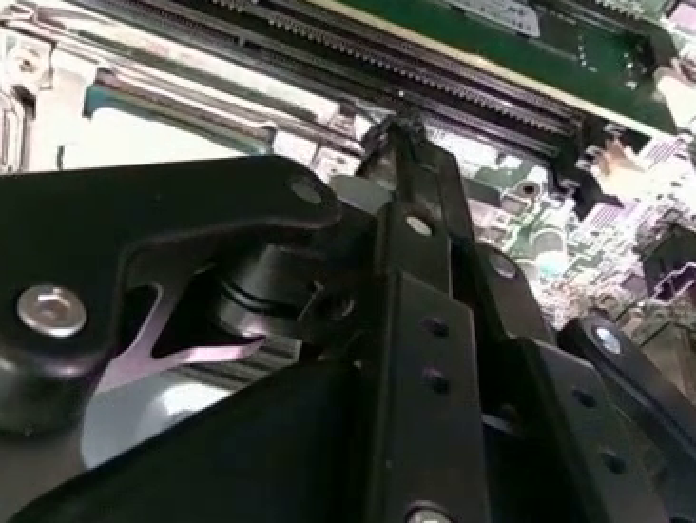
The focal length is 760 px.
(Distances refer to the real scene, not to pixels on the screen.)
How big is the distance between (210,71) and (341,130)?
1.23 inches

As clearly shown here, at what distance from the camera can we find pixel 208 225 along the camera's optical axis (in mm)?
97

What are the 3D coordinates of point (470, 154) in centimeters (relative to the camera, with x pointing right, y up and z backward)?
(2.8, 2.4, -17.1)

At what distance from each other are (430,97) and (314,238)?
2.30 inches

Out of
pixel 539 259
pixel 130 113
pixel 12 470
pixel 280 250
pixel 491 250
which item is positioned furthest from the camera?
pixel 539 259

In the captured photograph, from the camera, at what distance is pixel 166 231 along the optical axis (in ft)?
0.303

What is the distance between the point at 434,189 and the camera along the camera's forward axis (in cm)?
14.3

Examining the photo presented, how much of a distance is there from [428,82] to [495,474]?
0.309 ft

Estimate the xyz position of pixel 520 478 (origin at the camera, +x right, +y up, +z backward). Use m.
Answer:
(0.020, -0.025, -0.088)

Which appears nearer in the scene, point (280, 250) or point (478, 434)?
point (478, 434)

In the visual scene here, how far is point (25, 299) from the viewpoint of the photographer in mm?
74

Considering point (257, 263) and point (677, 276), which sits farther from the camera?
point (677, 276)

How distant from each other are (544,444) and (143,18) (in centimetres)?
11.3

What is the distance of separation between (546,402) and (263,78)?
0.097 metres

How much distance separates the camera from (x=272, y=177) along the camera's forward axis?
0.376 feet

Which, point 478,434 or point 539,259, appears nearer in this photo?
point 478,434

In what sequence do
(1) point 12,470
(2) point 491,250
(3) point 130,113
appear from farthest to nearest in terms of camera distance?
(3) point 130,113 > (2) point 491,250 > (1) point 12,470

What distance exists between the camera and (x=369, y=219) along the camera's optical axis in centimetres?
12.6

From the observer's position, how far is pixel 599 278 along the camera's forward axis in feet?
0.649

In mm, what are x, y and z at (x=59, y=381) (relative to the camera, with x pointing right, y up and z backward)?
(-27, -11, -71)

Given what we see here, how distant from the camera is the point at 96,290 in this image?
0.259ft

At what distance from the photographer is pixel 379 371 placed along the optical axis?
8.3 centimetres
